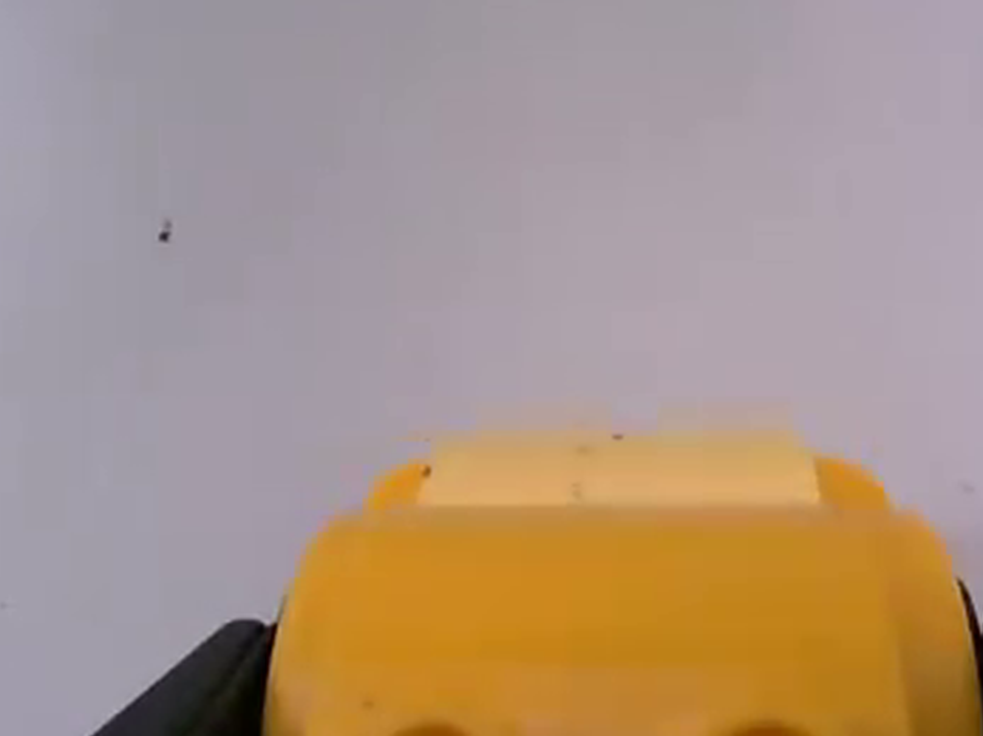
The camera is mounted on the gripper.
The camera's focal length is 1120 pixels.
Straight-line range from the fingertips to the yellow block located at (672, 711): 0.03 m.
